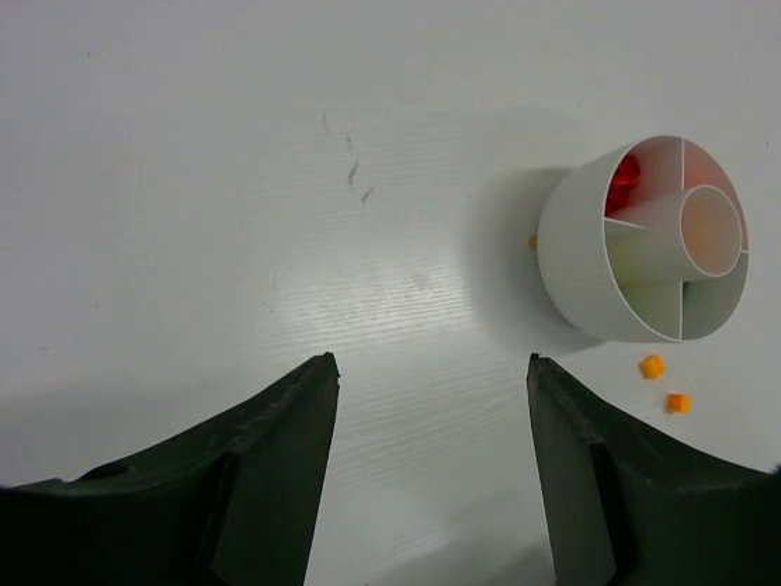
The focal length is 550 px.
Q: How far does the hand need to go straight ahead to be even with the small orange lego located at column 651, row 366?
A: 7.2 in
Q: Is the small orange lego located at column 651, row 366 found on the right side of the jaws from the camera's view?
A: Yes
